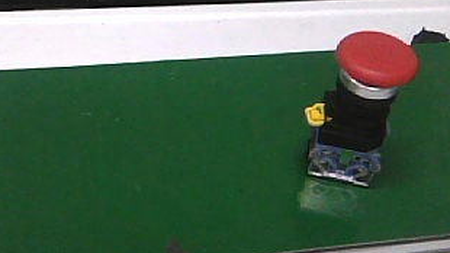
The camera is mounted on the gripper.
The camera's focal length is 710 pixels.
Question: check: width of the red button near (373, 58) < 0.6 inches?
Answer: No

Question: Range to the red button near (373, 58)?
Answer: 13.3 inches

